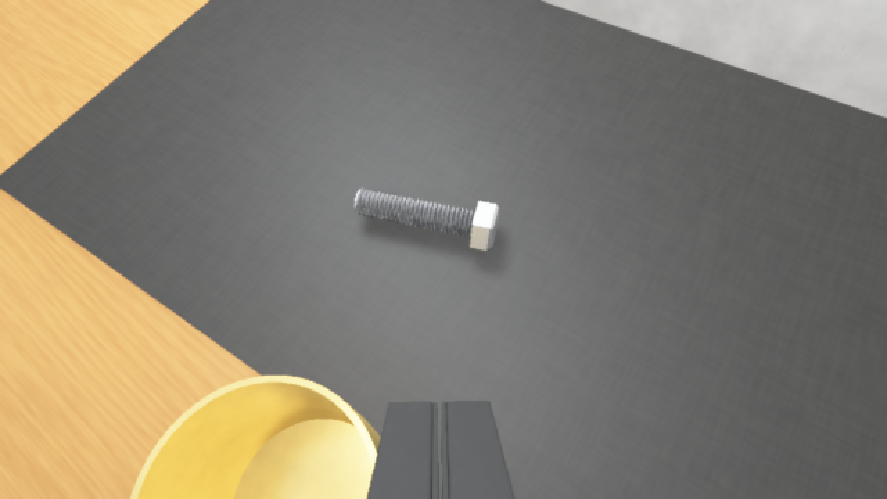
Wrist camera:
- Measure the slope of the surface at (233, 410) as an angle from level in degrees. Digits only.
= 89
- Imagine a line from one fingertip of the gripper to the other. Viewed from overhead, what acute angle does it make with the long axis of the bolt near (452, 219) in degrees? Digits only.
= 16
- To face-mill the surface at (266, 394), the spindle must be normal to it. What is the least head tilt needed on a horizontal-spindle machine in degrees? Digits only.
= 1
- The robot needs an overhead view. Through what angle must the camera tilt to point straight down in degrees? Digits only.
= 28
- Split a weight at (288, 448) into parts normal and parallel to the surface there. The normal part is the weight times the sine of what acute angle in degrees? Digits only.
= 90
